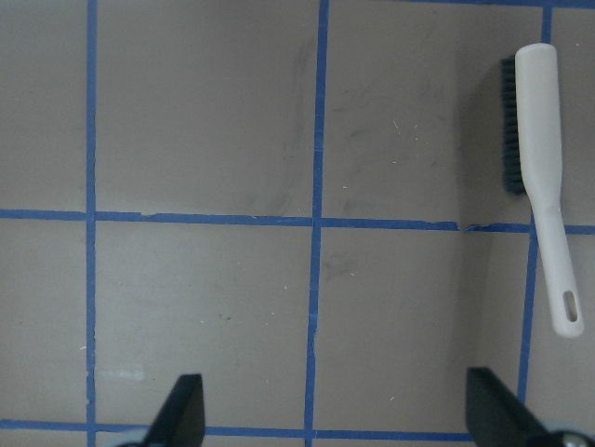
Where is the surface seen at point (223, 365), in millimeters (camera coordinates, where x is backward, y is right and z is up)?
(-479, -83, -156)

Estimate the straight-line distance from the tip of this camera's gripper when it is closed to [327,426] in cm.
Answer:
36.7

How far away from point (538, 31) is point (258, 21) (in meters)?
0.292

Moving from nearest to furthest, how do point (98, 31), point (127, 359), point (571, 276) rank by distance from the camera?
point (571, 276), point (98, 31), point (127, 359)

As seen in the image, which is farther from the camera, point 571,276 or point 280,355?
point 280,355

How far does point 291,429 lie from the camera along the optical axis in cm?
48.6

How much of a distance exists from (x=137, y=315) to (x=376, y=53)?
14.98 inches

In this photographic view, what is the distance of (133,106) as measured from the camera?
1.488 feet

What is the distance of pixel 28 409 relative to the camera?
0.483 meters

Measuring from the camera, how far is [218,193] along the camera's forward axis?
462mm

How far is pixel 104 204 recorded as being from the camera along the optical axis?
0.463 m

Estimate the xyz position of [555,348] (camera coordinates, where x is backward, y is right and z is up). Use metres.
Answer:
(-0.479, 0.286, -0.138)

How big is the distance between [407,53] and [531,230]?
0.760 ft

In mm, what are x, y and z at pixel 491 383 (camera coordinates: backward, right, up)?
(-131, 59, -48)

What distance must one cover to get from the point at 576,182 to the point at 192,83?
1.389 feet

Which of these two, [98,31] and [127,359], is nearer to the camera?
[98,31]

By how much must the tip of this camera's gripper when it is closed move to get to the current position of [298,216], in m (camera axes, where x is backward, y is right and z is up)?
(-0.305, -0.012, 0.067)

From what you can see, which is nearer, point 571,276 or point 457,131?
point 571,276

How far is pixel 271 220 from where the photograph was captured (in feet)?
1.527

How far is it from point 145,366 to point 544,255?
1.401 ft

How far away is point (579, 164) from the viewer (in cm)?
46.1

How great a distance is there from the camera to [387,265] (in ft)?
1.543

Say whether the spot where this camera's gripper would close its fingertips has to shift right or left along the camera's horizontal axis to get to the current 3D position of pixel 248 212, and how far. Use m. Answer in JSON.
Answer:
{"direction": "left", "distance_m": 0.066}

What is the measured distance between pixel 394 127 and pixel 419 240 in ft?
0.409

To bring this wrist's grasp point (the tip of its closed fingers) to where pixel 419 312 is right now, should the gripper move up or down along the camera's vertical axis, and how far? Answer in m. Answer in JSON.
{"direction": "down", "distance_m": 0.038}

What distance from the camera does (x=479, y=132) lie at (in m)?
0.458

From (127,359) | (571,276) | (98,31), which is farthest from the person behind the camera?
(127,359)
